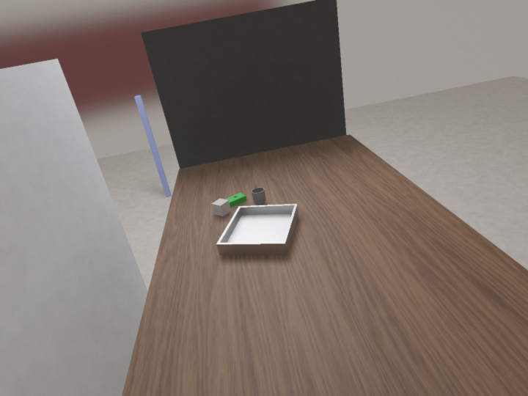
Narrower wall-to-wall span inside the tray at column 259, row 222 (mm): 152 mm
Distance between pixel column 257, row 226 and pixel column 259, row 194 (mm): 143 mm
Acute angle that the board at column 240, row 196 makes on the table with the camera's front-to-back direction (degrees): 62 degrees
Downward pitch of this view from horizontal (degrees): 25 degrees
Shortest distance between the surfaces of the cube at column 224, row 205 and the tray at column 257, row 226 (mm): 50 mm
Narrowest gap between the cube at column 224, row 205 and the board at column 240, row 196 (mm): 8 mm
